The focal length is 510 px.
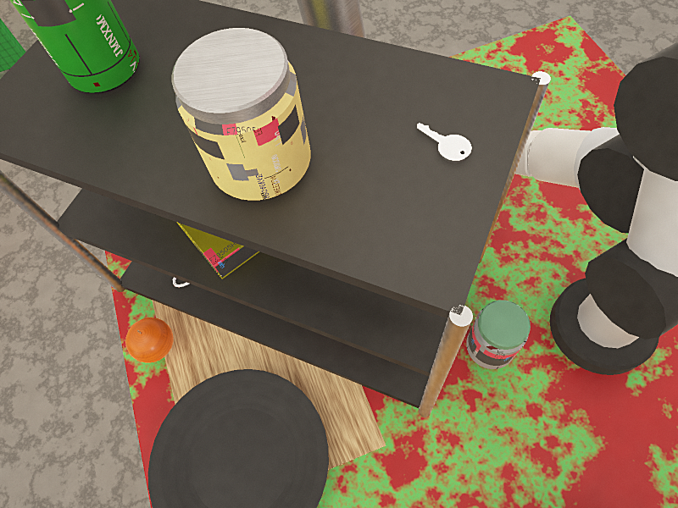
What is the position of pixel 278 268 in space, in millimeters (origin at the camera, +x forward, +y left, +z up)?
(598, 71, -17)

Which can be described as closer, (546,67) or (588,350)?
(588,350)

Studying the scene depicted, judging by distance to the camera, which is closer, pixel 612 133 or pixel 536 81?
pixel 536 81

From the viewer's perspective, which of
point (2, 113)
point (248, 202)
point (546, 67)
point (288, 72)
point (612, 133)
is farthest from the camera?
point (546, 67)

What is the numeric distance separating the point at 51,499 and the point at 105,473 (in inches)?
5.88

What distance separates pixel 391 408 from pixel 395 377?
43 millimetres

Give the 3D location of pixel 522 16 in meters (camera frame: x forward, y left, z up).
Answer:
(2.062, -0.741, 0.961)

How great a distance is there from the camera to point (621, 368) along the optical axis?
2.202ft

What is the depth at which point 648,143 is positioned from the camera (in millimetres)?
424

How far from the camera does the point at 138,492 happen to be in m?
1.34

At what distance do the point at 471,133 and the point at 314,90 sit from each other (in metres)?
0.15

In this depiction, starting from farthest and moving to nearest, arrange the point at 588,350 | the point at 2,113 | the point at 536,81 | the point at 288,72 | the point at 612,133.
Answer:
the point at 588,350
the point at 612,133
the point at 2,113
the point at 536,81
the point at 288,72

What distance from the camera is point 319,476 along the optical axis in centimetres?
64.9

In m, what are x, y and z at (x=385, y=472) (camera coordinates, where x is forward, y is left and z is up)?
(0.665, -0.060, -0.285)

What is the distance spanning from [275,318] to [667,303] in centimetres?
49.4

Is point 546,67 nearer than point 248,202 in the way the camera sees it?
No

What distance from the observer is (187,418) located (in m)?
0.70

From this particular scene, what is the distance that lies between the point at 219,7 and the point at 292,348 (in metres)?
0.45

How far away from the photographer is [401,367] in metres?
0.71

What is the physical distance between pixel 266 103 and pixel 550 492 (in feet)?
1.93

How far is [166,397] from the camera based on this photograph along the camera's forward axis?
2.404 feet

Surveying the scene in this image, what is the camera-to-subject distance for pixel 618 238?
79.3 centimetres

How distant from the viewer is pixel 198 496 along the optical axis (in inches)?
26.13
